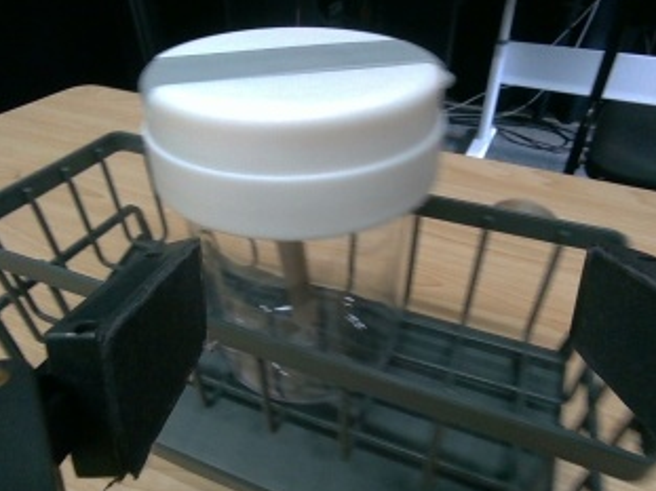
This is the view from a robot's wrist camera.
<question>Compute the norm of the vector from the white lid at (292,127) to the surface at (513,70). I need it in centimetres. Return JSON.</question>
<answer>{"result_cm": 179.0}</answer>
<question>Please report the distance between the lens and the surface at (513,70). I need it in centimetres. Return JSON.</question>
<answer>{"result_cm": 163.7}</answer>
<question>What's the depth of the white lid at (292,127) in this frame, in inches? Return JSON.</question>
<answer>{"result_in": 3.9}</answer>
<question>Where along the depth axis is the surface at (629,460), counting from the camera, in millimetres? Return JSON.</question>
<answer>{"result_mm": 99}</answer>
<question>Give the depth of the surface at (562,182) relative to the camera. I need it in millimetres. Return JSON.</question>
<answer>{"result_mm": 389}</answer>
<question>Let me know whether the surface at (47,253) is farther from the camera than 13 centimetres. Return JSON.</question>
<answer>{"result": true}</answer>
